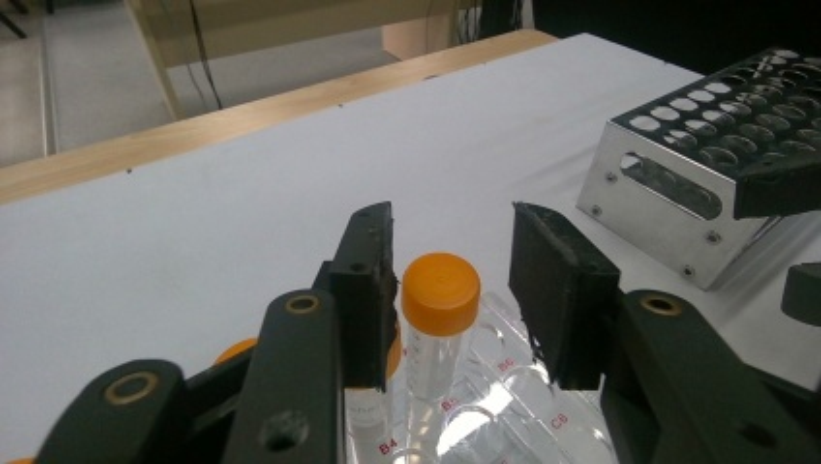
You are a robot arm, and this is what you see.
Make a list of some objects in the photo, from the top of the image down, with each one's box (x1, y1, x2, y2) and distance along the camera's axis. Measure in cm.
metal test tube rack: [577, 48, 821, 290], 23.8 cm
orange-capped plastic tube: [401, 253, 480, 336], 10.7 cm

